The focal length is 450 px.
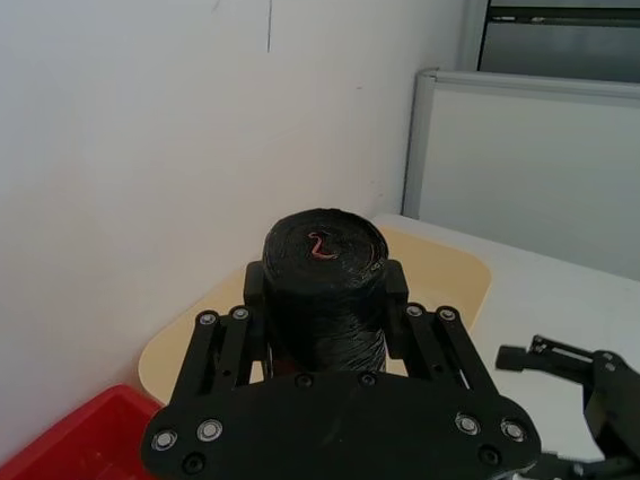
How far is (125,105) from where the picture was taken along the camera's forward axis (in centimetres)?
33.4

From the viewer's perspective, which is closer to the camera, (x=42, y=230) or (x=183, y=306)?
(x=42, y=230)

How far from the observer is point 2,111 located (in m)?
0.263

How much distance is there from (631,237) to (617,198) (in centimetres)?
8.1

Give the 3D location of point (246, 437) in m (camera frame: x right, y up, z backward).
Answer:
(-0.016, -0.044, -0.098)

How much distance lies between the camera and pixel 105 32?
0.991 ft

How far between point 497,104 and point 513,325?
1.525ft

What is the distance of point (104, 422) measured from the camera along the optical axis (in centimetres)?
37.7

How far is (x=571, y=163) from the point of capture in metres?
0.827

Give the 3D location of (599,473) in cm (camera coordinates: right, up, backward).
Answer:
(14.9, -12.4, -23.8)

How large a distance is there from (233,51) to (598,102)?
26.65 inches

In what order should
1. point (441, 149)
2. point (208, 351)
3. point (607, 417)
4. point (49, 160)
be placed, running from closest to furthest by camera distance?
point (208, 351) < point (607, 417) < point (49, 160) < point (441, 149)

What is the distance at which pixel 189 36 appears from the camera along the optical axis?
1.193 feet

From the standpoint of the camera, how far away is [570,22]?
1027mm

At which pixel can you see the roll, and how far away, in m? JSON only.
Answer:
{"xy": [326, 263], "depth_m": 0.151}

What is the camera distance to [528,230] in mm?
901

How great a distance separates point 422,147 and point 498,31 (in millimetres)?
429

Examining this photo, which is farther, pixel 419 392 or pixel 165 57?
pixel 165 57
